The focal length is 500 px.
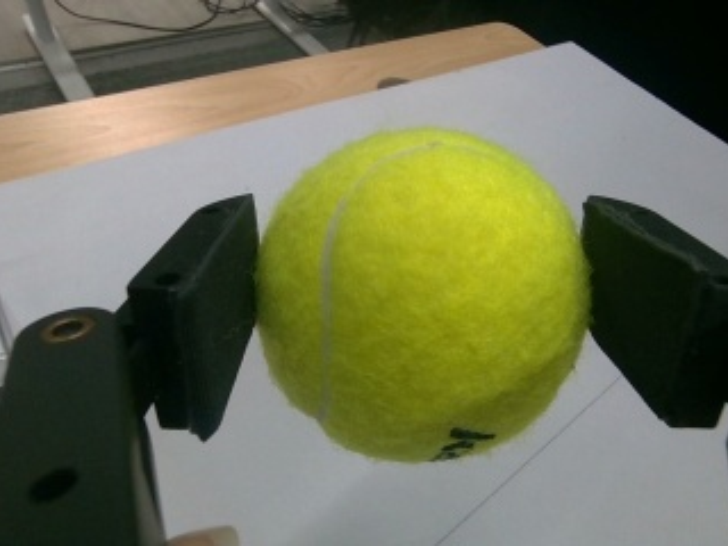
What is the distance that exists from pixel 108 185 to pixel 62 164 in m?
0.06

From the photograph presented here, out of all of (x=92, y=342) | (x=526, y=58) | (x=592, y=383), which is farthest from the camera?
(x=526, y=58)

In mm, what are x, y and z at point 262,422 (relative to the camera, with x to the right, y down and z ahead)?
(-47, 69, 231)

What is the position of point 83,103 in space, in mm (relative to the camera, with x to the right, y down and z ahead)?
(-220, -133, 396)

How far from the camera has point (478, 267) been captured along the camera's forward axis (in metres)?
0.08

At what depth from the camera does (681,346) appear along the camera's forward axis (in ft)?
0.25

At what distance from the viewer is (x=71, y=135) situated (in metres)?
0.37

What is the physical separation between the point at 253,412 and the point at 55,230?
6.33 inches

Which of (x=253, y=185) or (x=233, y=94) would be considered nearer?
(x=253, y=185)

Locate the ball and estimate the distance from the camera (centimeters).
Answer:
(422, 292), 8.0 centimeters

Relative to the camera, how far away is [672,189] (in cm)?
41.6

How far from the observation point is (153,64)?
1.62 m

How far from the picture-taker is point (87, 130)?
377mm

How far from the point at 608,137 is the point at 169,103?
392mm

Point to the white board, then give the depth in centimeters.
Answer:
[608,137], 45.2 centimeters

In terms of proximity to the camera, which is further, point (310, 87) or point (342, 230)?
point (310, 87)

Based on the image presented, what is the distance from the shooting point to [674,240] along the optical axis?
3.27 inches

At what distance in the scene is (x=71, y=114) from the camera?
15.17 inches

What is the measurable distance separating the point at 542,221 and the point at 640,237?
0.058ft
